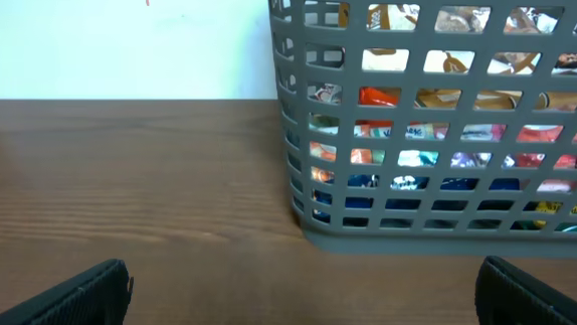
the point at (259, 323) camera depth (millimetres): 249
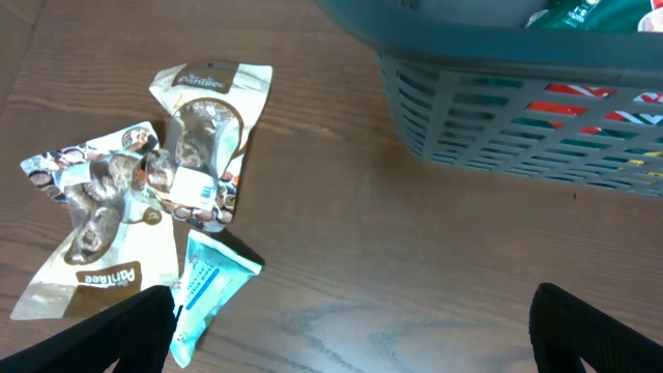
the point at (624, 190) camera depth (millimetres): 330
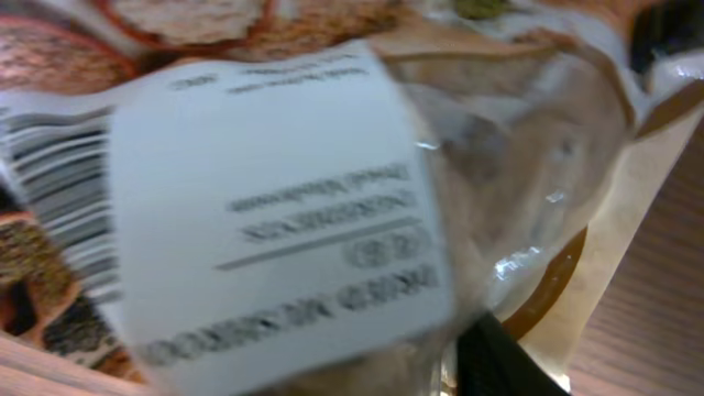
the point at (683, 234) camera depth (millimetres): 99
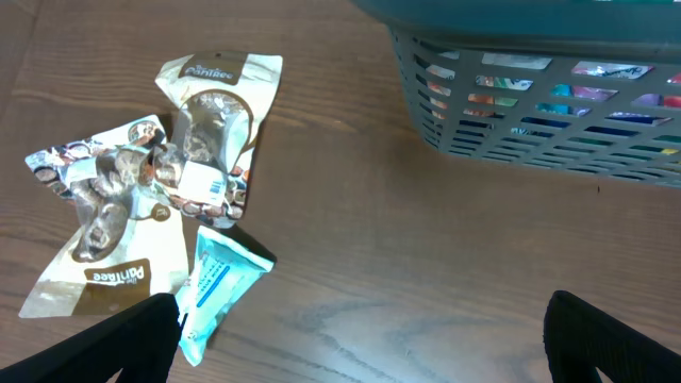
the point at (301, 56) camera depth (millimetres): 430
